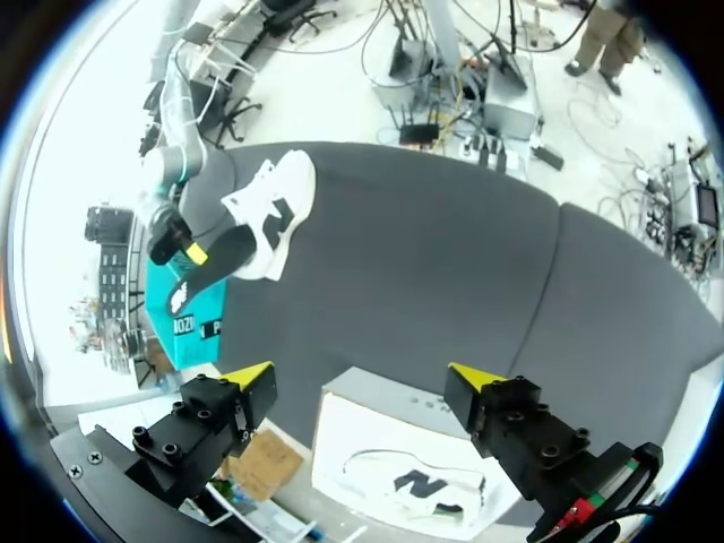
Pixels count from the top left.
Measured from the camera, the spot at [367, 250] sits behind the spot at [205, 390] by 355 mm.
From the lens, the spot at [382, 472] is about 342 mm away.
The estimated depth of the spot at [438, 256] from the camera is 367 mm.
Relative to the spot at [317, 182], the spot at [233, 152] is further back by 157 mm.
The spot at [208, 274] has a depth from the camera of 372 mm.
As the crow flies, the spot at [317, 182] to the spot at [233, 152] is 424 mm.
